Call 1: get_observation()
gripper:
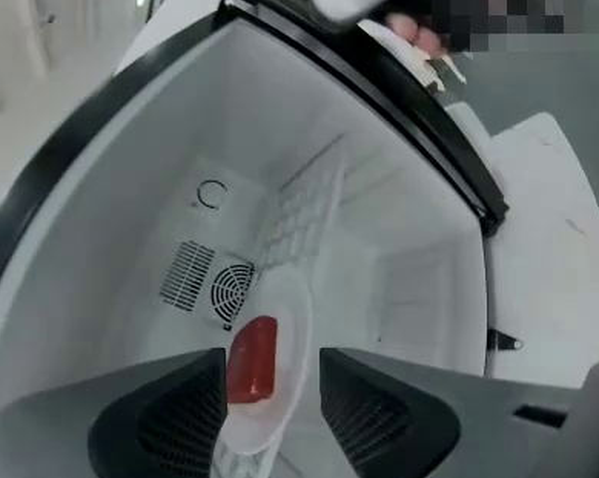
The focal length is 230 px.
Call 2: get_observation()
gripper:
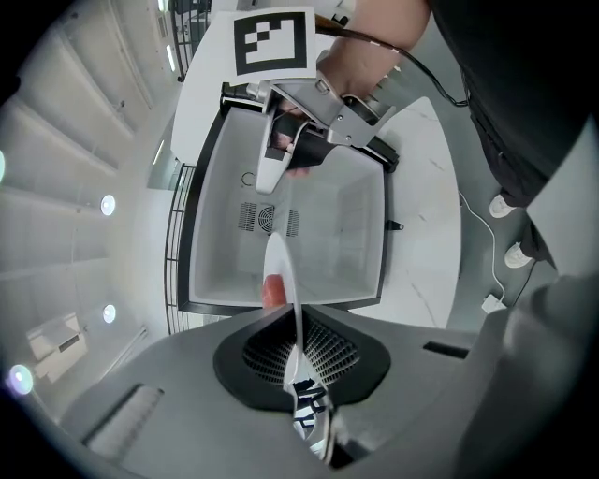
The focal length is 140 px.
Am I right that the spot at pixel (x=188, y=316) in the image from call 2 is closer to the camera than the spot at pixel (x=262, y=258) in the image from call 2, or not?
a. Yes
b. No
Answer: b.
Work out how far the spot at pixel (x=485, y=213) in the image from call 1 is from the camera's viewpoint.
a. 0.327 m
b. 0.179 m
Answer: a.
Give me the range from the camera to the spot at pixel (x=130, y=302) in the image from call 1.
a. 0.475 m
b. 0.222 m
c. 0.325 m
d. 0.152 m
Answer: b.
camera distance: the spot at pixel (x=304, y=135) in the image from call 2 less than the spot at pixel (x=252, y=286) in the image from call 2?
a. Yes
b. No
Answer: a.
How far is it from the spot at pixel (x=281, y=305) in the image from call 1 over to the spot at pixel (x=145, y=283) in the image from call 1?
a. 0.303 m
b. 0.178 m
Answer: b.
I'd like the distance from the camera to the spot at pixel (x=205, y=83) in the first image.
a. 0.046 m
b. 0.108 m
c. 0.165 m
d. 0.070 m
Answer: c.
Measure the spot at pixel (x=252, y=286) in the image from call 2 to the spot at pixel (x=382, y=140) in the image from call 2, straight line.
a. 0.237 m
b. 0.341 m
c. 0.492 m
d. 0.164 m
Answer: c.
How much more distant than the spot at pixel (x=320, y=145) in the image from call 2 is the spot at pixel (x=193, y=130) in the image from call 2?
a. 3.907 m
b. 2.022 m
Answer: b.
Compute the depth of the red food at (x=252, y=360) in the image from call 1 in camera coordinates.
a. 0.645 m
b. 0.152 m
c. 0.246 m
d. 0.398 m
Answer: b.
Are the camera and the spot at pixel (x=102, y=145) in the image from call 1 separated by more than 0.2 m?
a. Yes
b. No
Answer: b.
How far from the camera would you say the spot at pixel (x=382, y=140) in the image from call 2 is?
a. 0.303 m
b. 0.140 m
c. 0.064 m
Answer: a.
